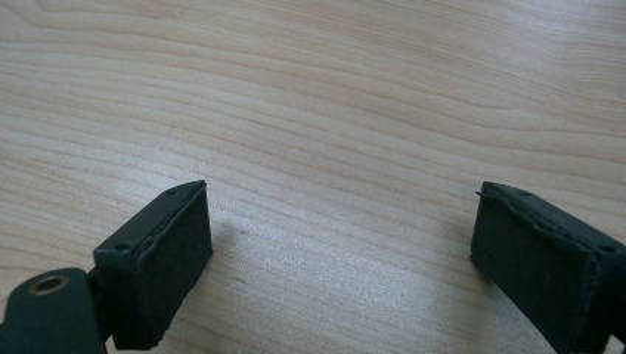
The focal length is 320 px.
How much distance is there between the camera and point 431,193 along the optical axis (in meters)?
0.111

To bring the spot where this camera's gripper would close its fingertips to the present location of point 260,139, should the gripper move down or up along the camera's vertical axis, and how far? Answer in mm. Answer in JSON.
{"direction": "up", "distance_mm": 23}

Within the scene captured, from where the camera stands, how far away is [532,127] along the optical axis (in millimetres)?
124

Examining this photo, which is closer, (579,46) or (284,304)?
(284,304)

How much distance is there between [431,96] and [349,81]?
0.034m

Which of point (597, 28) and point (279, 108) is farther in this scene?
point (597, 28)

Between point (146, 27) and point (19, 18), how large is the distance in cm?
6.3

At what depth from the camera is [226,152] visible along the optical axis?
0.389 ft

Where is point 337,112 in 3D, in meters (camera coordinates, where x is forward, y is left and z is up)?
(0.127, -0.010, 0.026)

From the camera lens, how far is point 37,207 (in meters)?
0.108

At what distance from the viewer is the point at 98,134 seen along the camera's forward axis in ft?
0.401

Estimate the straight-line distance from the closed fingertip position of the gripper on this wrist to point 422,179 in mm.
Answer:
31

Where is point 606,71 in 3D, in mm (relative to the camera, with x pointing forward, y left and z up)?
(137, -127, 46)

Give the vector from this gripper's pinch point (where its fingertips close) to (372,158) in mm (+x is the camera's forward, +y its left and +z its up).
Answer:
(5, -13, 15)

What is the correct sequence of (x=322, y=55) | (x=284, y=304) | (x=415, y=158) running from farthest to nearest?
(x=322, y=55) > (x=415, y=158) > (x=284, y=304)

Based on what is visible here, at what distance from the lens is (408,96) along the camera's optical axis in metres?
0.131

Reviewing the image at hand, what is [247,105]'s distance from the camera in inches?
5.07

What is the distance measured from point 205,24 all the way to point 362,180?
0.108 m

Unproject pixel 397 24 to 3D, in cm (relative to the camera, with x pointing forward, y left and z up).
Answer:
(15.1, -4.1, 7.3)

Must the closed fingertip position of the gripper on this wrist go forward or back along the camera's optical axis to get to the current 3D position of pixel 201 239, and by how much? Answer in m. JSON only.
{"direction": "back", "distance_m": 0.029}

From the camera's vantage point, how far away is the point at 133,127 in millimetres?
124

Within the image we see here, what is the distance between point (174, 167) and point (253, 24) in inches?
3.18

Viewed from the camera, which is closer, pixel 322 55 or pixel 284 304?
pixel 284 304

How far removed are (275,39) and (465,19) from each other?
3.61 inches

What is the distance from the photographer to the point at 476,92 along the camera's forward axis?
132 mm

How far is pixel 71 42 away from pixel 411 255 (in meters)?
0.173

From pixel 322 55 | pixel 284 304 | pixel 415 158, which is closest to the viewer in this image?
pixel 284 304
